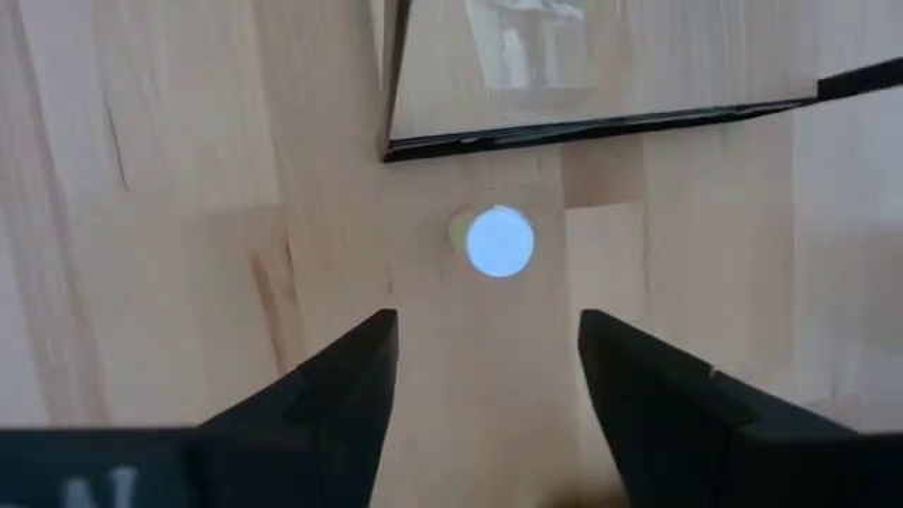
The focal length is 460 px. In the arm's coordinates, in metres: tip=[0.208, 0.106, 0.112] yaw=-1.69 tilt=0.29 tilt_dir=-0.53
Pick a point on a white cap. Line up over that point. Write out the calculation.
White cap: at (500, 240)
Going straight down, the gripper lands at: (440, 266)
Gap right in the image ~ 0.016 m
Gap up in the image ~ 0.017 m
Image right, in the arm's axes = (cos(yaw), sin(yaw)) = (cos(-1.69), sin(-1.69)) = (-0.119, -0.993)
Image up, in the arm's axes = (-sin(yaw), cos(yaw)) = (0.993, -0.119)
Move = gap right * image right + gap up * image up = 0.016 * (-0.119, -0.993) + 0.017 * (0.993, -0.119) = (0.015, -0.018) m
New position = tip + move = (0.208, 0.106) + (0.015, -0.018) = (0.223, 0.088) m
Distance to move = sqrt(0.015**2 + (-0.018)**2) = 0.023 m
Already lined up (within 0.02 m)? 0.023 >= 0.02, so no
